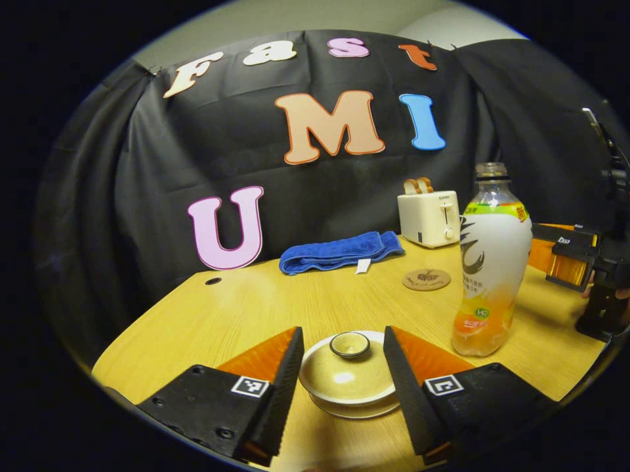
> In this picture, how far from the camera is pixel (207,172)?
It's 0.642 m away.
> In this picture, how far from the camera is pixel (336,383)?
It's 0.103 m away.
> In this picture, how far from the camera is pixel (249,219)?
It's 0.687 m away.
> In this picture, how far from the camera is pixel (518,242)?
It's 0.084 m away.
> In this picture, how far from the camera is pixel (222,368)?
It's 0.081 m away.
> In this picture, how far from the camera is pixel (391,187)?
It's 0.691 m away.
